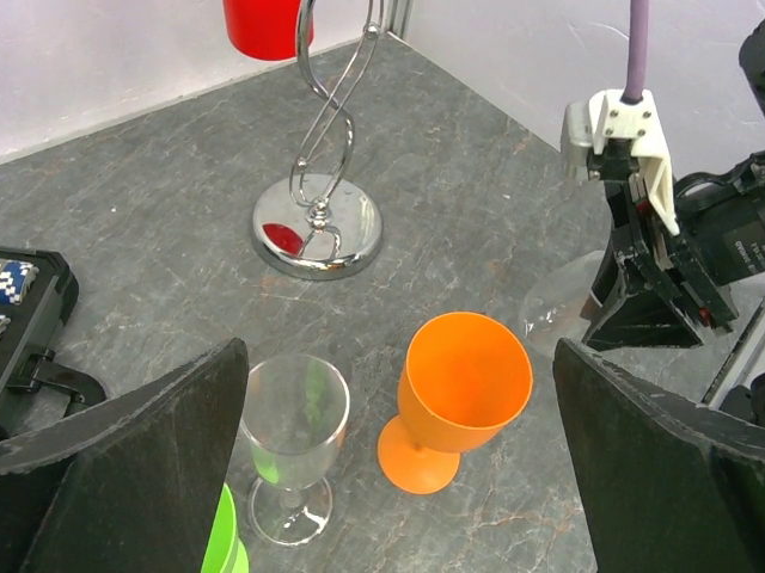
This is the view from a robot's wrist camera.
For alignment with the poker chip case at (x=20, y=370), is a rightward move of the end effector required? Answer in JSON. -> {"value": false}
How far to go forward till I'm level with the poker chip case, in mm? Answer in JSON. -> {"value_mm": 121}
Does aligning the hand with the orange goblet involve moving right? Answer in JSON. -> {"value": true}
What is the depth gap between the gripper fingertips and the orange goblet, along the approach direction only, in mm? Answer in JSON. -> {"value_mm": 115}
